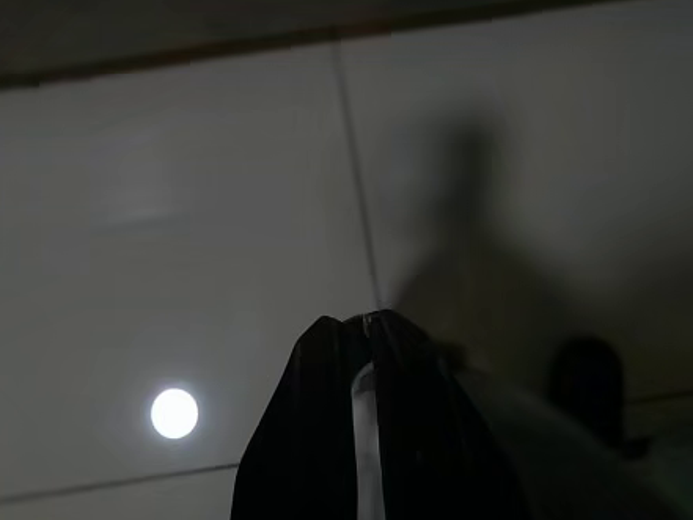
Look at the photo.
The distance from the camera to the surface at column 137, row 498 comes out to 61.1 cm.
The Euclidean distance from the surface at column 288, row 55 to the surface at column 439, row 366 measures 59.0 cm.
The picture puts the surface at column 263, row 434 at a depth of 8.2 cm.
